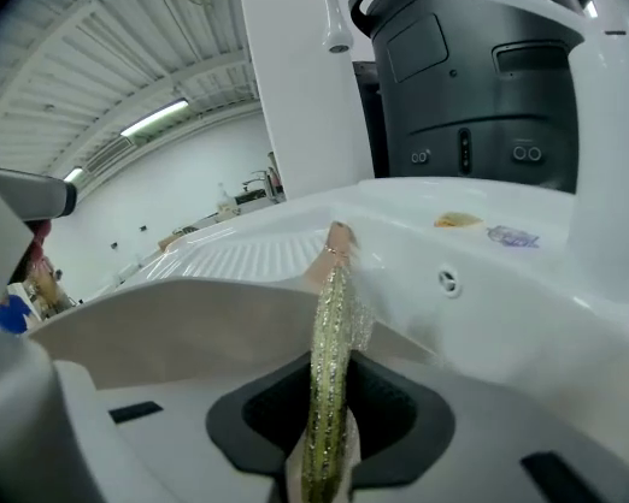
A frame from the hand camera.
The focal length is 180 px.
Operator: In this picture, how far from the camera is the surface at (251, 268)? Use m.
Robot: ~0.245m
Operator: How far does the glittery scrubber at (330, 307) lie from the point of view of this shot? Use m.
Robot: ~0.096m
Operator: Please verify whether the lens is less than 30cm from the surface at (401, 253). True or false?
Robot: true
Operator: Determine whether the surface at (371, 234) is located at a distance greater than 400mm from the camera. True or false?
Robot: false
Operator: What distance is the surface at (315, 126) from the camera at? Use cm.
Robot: ~39.1cm
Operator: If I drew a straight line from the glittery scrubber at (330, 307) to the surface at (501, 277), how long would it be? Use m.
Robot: ~0.105m
